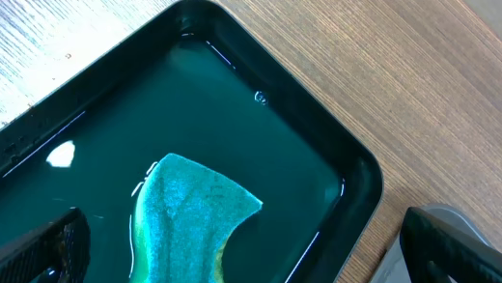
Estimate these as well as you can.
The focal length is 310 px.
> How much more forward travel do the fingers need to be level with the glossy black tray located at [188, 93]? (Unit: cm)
14
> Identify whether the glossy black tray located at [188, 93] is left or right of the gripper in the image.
left
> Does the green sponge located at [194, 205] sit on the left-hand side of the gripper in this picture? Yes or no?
Yes.
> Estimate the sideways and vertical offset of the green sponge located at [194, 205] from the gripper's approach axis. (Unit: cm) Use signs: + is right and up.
(-3, -5)
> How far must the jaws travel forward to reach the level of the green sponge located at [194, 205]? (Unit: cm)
6
